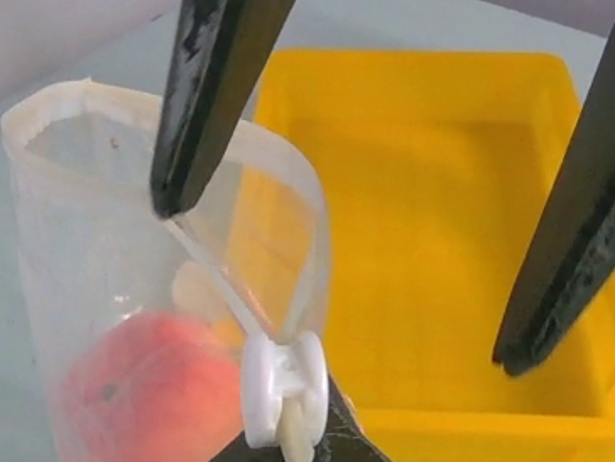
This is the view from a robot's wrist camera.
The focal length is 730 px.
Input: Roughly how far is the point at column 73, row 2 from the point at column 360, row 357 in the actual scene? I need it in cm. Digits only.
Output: 50.4
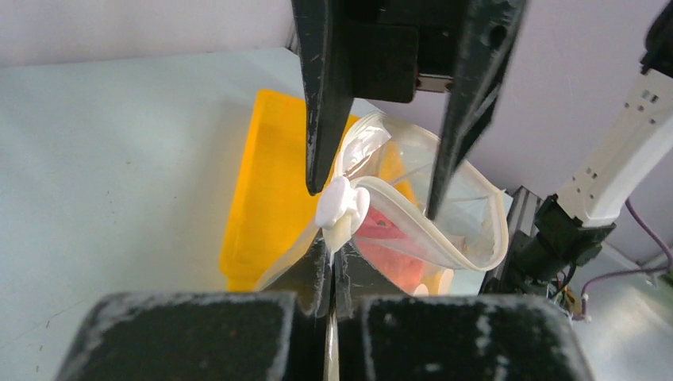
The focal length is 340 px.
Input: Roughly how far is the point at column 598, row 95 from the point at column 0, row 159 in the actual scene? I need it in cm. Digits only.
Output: 95.6
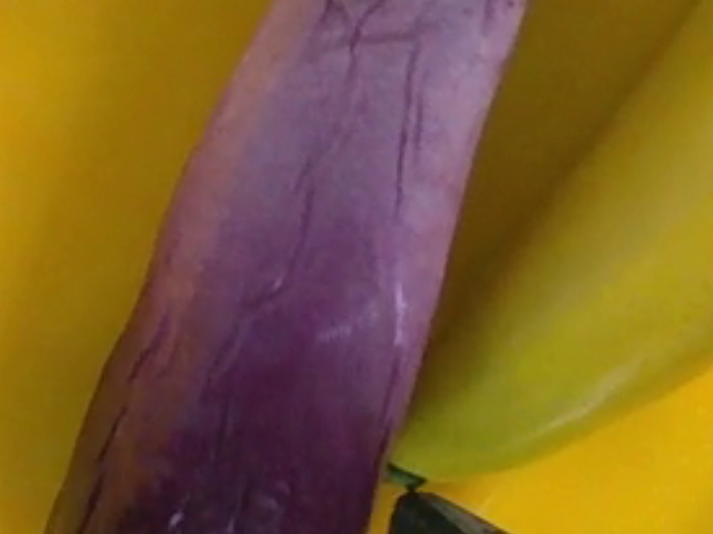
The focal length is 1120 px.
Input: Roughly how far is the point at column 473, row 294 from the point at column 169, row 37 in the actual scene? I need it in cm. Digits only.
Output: 5.4
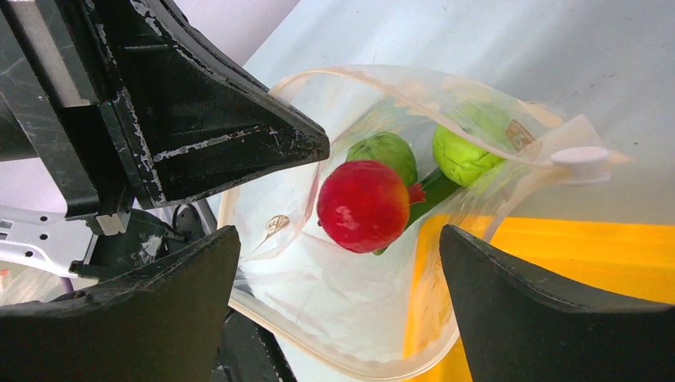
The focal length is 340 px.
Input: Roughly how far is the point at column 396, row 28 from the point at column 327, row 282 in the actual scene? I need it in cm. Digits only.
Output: 33.8
